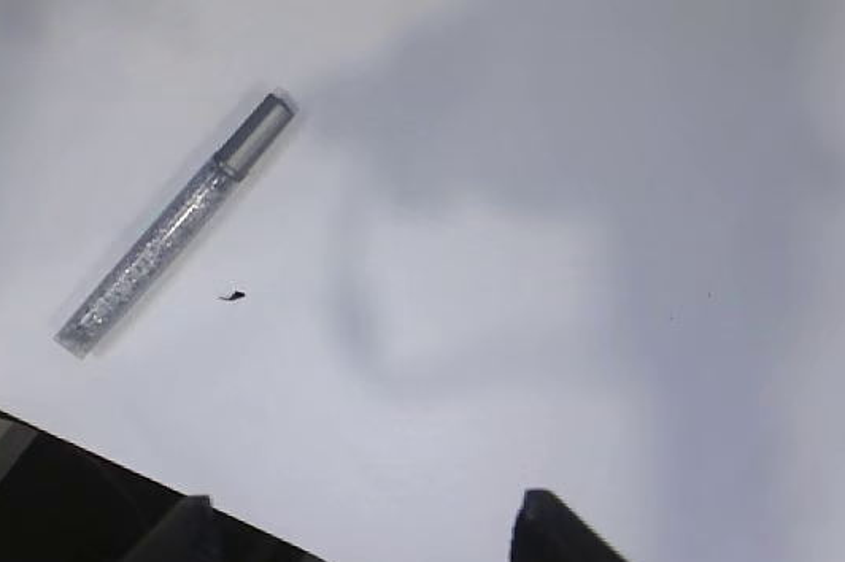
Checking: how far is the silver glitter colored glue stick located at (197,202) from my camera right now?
29.4 cm
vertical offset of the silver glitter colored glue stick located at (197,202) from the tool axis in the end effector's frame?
0.3 cm up
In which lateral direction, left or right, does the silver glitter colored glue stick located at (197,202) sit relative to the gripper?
left
